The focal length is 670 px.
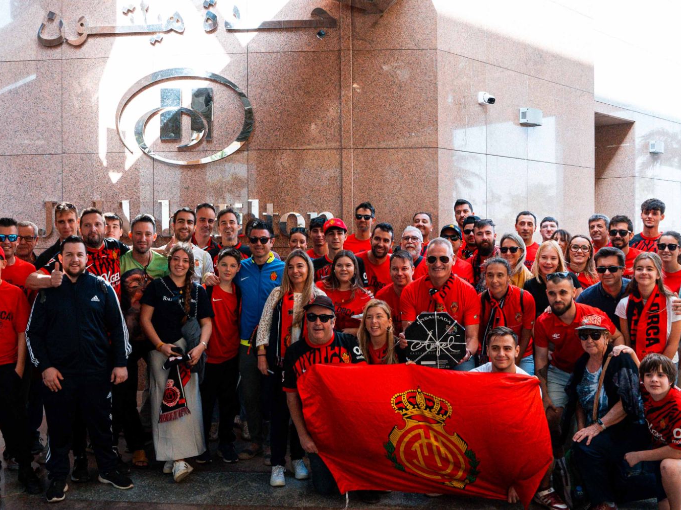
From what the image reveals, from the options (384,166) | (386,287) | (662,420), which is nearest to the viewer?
(662,420)

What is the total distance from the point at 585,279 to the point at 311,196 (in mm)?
4465

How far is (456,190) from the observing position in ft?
32.3

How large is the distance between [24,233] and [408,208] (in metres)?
5.03

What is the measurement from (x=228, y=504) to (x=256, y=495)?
0.25 meters

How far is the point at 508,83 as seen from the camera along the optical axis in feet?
34.7

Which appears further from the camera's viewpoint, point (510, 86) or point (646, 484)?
point (510, 86)

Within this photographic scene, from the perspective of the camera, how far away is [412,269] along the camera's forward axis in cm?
599

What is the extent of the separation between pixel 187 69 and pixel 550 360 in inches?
270

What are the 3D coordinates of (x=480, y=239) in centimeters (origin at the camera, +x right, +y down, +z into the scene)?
(142, -16, 677)

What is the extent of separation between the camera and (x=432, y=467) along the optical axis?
489cm

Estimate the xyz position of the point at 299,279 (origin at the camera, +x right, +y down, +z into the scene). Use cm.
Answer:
(-35, 21, 575)

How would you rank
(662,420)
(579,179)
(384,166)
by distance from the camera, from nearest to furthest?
(662,420) → (384,166) → (579,179)

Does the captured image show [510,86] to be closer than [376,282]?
No

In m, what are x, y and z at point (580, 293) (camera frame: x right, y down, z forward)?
(2.21, 0.35, 6.09)

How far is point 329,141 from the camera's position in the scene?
971 centimetres

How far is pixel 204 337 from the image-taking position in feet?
19.0

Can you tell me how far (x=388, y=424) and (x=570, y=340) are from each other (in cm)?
162

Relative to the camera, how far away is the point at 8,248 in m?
6.00

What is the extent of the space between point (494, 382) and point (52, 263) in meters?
3.79

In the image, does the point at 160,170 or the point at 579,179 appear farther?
the point at 579,179

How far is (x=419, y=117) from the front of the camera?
9586mm

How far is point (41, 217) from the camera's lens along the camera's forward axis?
990 centimetres
